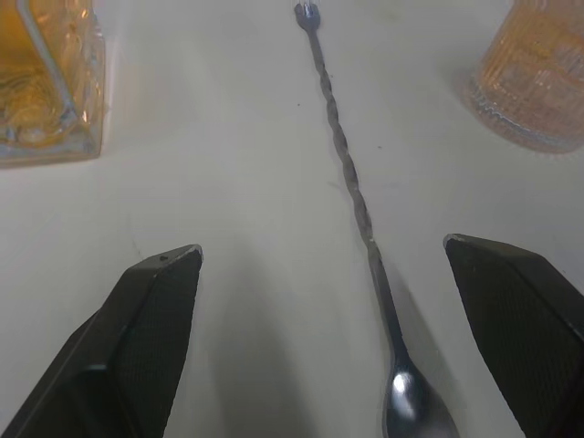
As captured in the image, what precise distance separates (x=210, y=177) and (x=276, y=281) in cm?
5.5

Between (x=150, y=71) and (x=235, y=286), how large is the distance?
13.4 cm

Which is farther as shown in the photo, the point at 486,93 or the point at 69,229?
the point at 486,93

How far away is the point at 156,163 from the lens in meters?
0.155

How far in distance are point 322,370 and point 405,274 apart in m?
0.047

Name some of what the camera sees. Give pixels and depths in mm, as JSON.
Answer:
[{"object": "bowl", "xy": [412, 411], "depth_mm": 106}]

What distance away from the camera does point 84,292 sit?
0.119 meters

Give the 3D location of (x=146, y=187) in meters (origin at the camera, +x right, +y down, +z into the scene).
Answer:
(-0.059, -0.012, 0.147)

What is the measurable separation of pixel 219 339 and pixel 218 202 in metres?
0.055

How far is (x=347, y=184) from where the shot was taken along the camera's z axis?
15.5cm

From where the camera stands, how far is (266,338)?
0.116 meters

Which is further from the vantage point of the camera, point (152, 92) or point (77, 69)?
point (152, 92)

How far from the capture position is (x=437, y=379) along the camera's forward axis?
11.2cm

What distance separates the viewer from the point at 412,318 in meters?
0.123

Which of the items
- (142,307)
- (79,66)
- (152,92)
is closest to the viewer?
(142,307)

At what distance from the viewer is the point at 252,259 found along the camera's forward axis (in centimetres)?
13.1

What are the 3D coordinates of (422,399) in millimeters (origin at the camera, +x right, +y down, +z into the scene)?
(40, 56, 108)

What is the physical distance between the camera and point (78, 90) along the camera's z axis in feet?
0.445
